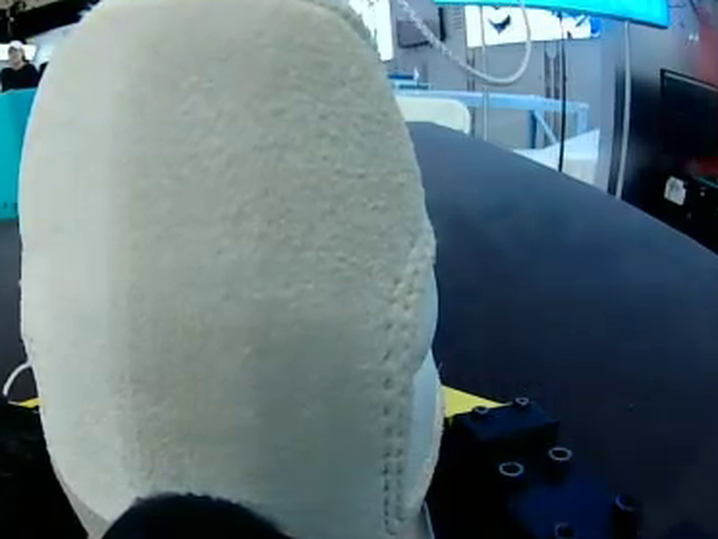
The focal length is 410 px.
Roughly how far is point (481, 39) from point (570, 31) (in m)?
1.316

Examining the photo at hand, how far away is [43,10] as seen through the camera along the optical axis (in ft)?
13.965

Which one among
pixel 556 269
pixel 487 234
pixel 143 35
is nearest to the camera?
pixel 143 35

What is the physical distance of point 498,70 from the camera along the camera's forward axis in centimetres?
381.1

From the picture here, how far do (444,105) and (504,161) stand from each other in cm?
121.9

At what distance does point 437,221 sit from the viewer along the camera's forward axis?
33.1cm

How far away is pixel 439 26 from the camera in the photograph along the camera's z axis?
4729 millimetres

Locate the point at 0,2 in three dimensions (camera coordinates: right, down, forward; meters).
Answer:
(-5.825, -4.540, 3.749)

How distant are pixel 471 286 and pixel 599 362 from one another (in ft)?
0.293

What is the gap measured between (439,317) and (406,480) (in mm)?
152

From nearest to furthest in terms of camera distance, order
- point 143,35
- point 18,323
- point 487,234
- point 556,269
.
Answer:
point 143,35 < point 18,323 < point 556,269 < point 487,234

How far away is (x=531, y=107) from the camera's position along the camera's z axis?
2195 millimetres

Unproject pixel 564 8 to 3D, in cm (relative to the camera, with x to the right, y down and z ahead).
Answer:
(87.5, -94.6, 121.0)

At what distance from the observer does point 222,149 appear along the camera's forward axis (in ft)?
0.136

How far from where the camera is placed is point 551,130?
2.600 metres

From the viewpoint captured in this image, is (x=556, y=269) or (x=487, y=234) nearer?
(x=556, y=269)

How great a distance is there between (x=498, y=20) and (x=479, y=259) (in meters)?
4.411

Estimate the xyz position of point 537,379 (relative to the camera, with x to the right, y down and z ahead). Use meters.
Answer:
(0.078, 0.047, 0.159)

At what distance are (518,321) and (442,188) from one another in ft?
0.808

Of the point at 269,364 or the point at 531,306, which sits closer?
the point at 269,364

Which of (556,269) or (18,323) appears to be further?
(556,269)

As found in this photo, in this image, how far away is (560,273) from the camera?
9.70 inches

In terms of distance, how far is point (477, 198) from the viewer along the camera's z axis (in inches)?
15.43
